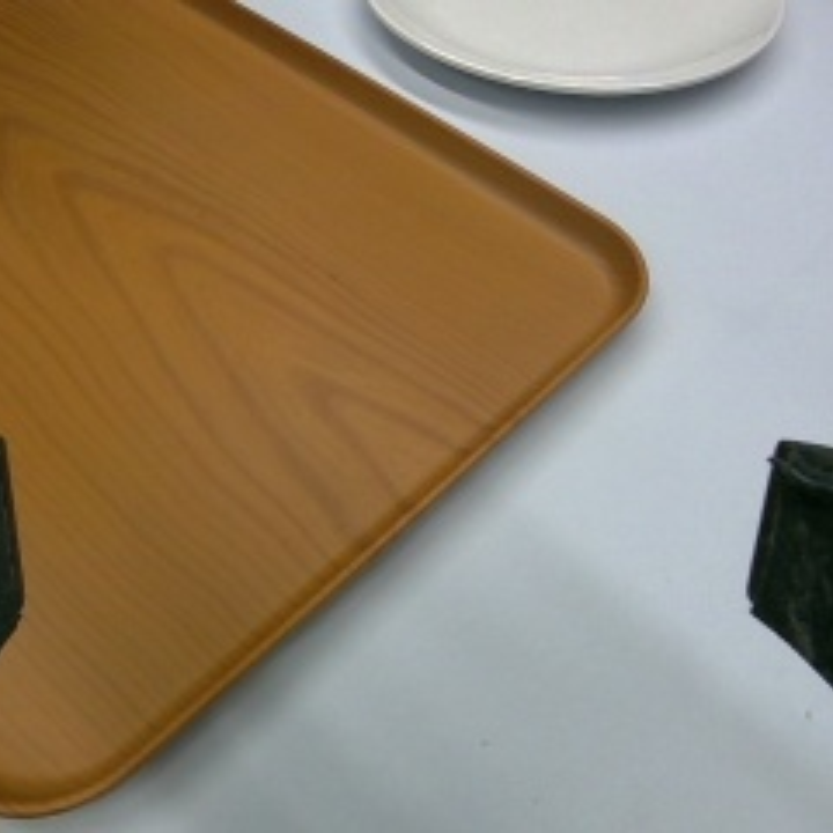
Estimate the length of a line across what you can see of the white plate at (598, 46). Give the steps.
Actual span ≈ 14.9 cm
Opposite edges: (418, 46), (761, 46)
Span in the image = 761 − 418 = 343 px
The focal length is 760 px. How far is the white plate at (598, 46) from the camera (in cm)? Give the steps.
Distance from the camera = focal length × actual span / span in the image = 760 × 14.9 / 343 = 33.0 cm
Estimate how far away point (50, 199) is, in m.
0.293
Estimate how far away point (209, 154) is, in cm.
30.9
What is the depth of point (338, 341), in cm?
25.2
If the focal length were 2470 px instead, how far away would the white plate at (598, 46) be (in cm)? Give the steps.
Distance from the camera = focal length × actual span / span in the image = 2470 × 14.9 / 343 = 107.3 cm
